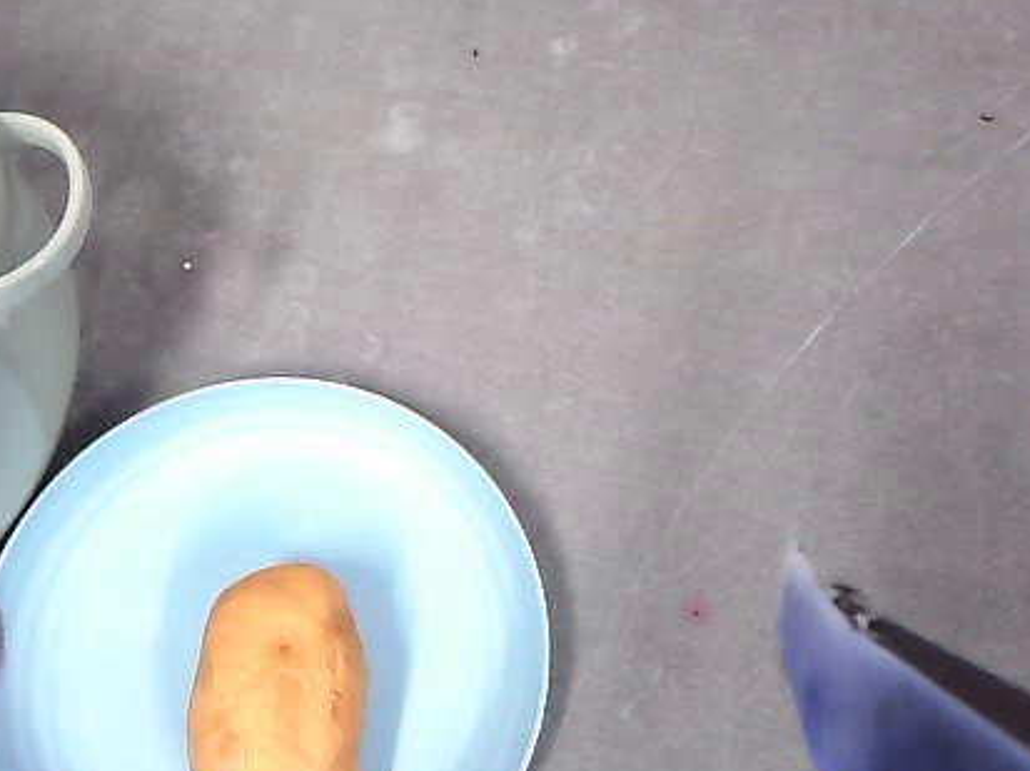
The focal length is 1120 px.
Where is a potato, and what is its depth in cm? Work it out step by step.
Location: (283, 674)
Opposite edges: (190, 713), (362, 713)
Apparent span = 362 - 190 = 172 px
Real span: about 5.5 cm
Distance from the camera = focal length * real span / apparent span = 1120 * 5.5 / 172 = 35.8 cm
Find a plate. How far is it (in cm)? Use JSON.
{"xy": [238, 477], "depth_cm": 43.5}
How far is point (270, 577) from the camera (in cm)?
37.3
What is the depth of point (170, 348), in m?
0.47
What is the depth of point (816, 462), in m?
0.43
